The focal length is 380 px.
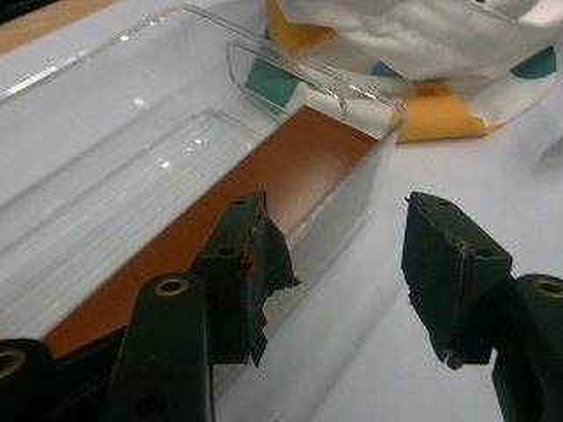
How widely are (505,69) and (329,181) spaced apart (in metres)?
0.173

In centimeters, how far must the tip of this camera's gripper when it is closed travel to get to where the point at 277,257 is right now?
2.3

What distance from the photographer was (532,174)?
247mm

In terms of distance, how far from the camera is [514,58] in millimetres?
241

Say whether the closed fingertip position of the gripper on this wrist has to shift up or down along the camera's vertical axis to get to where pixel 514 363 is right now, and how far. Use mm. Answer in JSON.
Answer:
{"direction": "down", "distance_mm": 24}

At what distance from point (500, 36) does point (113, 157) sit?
9.99 inches

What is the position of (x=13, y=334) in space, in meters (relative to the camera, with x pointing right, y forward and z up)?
(-0.134, 0.198, -0.062)

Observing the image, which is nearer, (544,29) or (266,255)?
(266,255)

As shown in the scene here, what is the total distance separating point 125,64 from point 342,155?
0.239 metres

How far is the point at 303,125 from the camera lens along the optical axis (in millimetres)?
191

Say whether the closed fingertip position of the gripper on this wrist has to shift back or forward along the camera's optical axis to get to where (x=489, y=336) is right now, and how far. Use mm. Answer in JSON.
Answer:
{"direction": "back", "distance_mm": 40}

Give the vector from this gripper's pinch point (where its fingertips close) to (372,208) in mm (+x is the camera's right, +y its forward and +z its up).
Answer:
(39, 119, 4)

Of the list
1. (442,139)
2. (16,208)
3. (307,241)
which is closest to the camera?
(307,241)

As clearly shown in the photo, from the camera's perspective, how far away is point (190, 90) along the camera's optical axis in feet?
1.003

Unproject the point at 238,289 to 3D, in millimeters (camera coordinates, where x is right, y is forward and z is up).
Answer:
(-8, 71, -14)

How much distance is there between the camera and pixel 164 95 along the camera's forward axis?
30.3 centimetres

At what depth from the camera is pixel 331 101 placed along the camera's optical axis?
25.2cm

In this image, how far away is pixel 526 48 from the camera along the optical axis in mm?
232

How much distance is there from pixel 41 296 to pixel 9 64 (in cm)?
23.1

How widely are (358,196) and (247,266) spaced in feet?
0.433

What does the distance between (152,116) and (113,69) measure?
7.3cm

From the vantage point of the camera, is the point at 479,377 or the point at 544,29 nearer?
the point at 479,377

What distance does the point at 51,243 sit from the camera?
9.00 inches

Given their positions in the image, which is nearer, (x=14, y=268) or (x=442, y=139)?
(x=14, y=268)

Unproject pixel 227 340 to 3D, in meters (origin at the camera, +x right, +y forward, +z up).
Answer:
(-0.010, 0.072, -0.024)

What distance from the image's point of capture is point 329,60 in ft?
0.824

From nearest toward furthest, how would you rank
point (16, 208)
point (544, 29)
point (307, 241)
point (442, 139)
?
point (307, 241) < point (544, 29) < point (16, 208) < point (442, 139)
